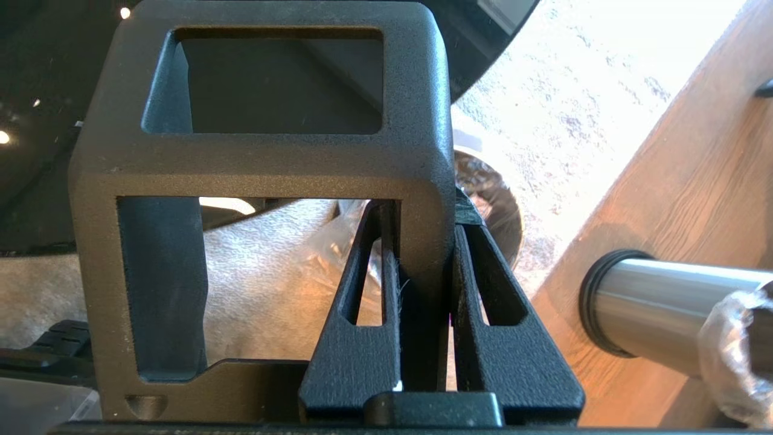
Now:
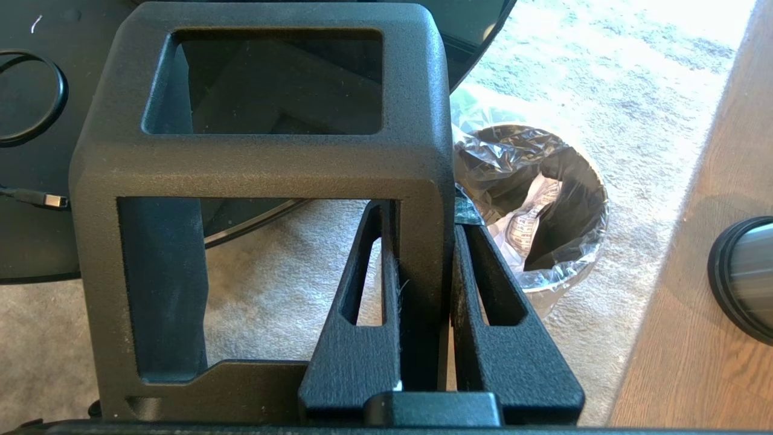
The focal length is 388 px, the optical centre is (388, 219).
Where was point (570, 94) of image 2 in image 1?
[526, 96]
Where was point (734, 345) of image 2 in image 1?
[577, 345]
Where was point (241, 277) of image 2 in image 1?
hidden
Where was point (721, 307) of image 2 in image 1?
[580, 315]
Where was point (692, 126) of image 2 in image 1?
[614, 158]
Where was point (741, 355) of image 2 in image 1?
[579, 354]
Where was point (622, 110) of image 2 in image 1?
[565, 125]
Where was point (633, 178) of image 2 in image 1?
[553, 193]
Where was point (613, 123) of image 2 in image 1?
[553, 136]
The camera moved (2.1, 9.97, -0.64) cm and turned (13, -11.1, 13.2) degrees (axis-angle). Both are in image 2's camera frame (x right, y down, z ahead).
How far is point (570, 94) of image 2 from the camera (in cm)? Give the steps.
Same point in image 1: (526, 96)
Lens distortion: small
Without the rotation = (526, 96) rotated by (-13, 11.1, -13.2) degrees = (583, 144)
Disparity in y = 144 - 94 = 50 px
Pixels from centre = 144 - 219 = -75 px
Depth = (focal length · move down - pixels from centre · move ahead) / disparity = (388 · 9.97 - (-75) · (-0.64)) / 50 = (3868.36 - 48) / 50 = 3820.36 / 50 = 76.4 cm
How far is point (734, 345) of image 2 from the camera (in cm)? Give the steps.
Same point in image 1: (577, 345)
Lens distortion: small
Without the rotation = (577, 345) rotated by (-13, 11.1, -13.2) degrees = (751, 407)
Disparity in y = 407 - 345 = 62 px
Pixels from centre = 407 - 219 = 188 px
Depth = (focal length · move down - pixels from centre · move ahead) / disparity = (388 · 9.97 - 188 · (-0.64)) / 62 = (3868.36 - (-120.32)) / 62 = 3988.68 / 62 = 64.3 cm
